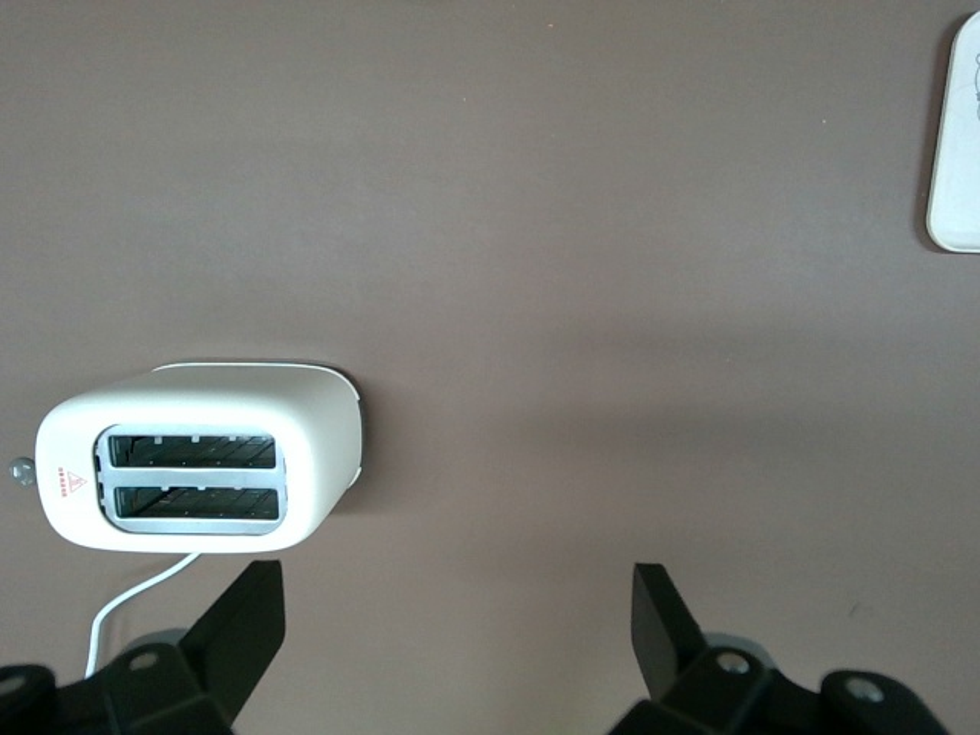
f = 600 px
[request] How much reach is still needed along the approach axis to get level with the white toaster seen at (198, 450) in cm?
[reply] 34.0cm
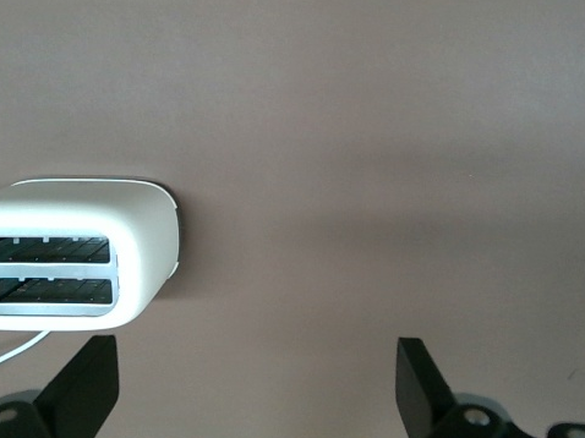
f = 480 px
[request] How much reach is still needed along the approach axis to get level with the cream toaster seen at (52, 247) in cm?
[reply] 34.2cm
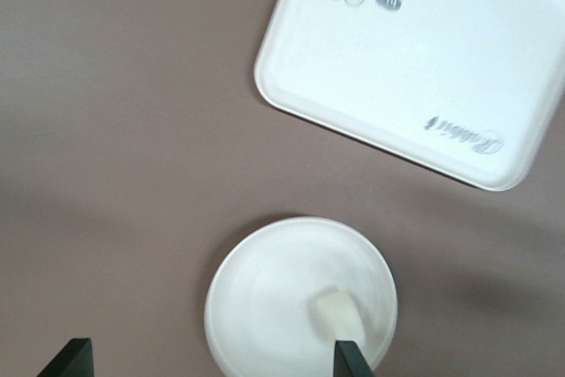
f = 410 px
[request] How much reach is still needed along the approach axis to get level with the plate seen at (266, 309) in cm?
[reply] 26.2cm
